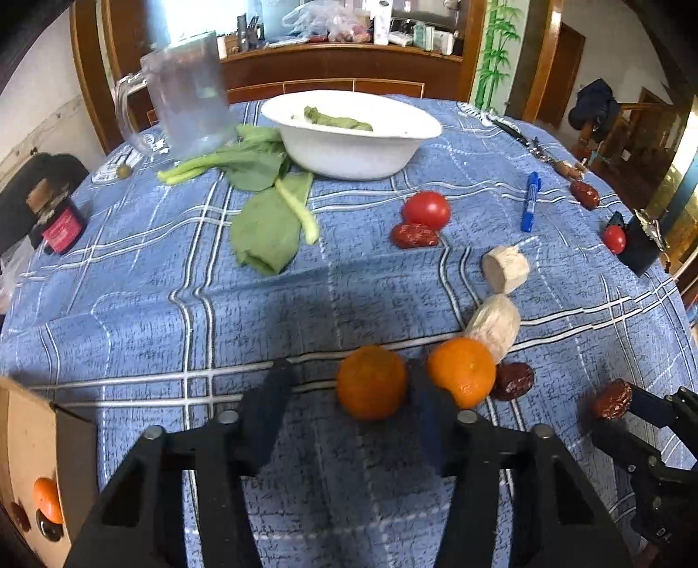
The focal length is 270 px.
**Which object lies further away from the lens, the spot at pixel x=491, y=193 or the desk @ x=131, y=306?
A. the spot at pixel x=491, y=193 B. the desk @ x=131, y=306**
A

**Along the viewing direction, how far away is the spot at pixel x=561, y=412?
A. 11 centimetres B. 6 centimetres**
A

**Estimate the camera's range to the spot at pixel x=494, y=199.
A. 42 centimetres B. 30 centimetres C. 61 centimetres D. 21 centimetres**
D

**How much distance separates the camera from the spot at pixel x=567, y=205?
A. 33 centimetres B. 22 centimetres**
B

